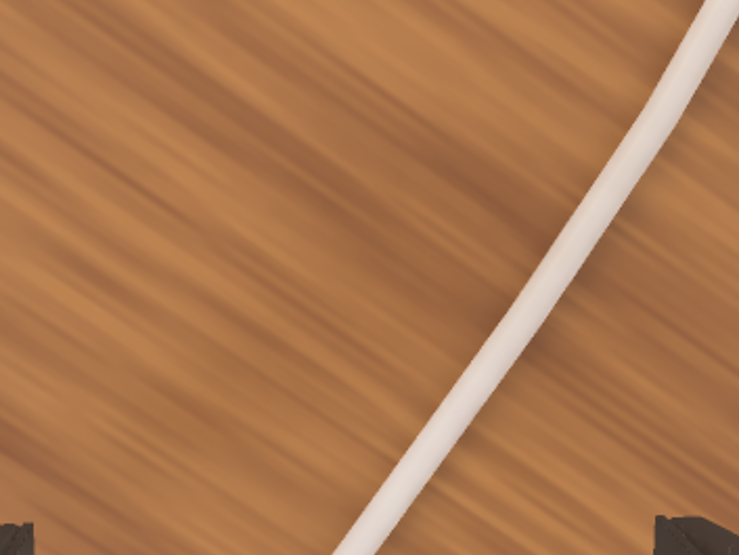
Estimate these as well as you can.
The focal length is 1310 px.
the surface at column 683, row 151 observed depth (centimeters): 17.0
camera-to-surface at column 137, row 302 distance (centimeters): 16.4
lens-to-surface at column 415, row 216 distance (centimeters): 16.7
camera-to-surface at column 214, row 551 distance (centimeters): 17.0
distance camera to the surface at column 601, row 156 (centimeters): 16.9
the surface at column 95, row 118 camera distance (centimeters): 16.1
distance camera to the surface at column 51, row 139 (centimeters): 16.1
